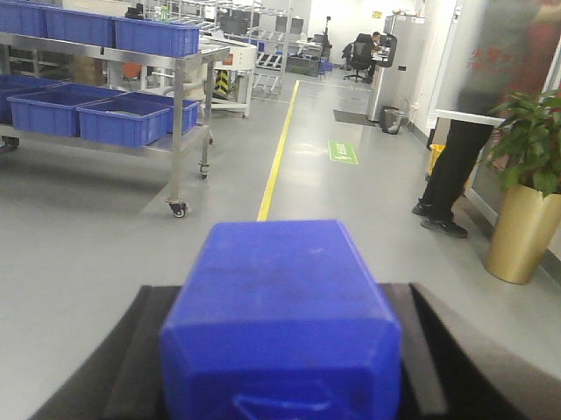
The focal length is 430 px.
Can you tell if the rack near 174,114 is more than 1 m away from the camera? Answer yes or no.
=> Yes.
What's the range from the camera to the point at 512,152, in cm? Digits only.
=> 204.4
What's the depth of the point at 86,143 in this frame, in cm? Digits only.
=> 222.4
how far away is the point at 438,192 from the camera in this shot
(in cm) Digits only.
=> 263.1
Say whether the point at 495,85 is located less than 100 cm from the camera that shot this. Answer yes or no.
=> No.
